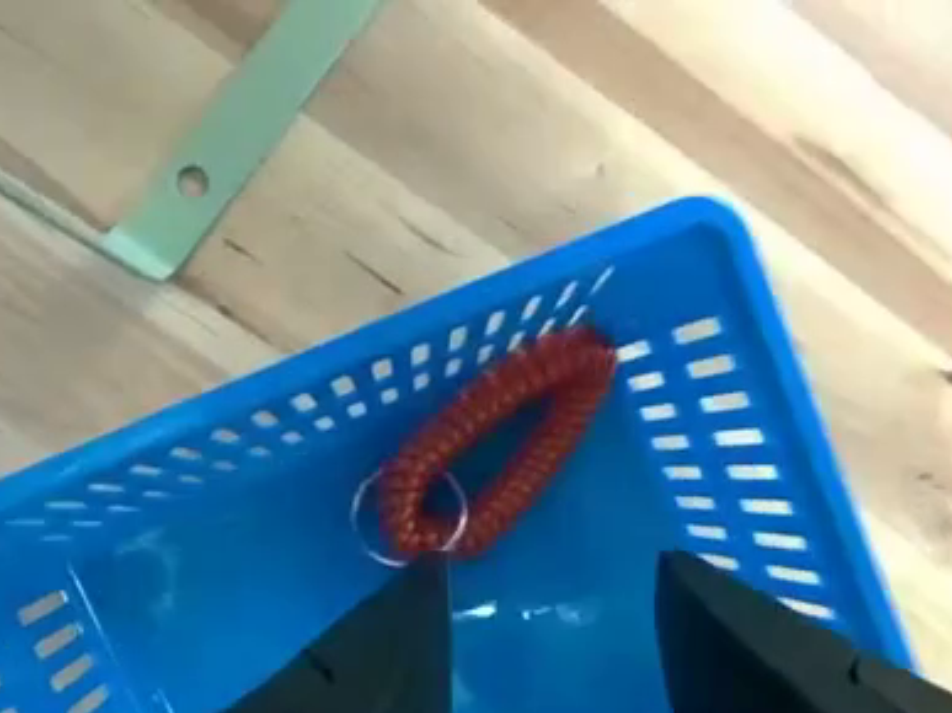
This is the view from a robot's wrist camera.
Prompt: whats the distance gripper tips -> the blue basket @ 749,271
[A] 5.7 centimetres
[B] 9.5 centimetres
Response: [A] 5.7 centimetres

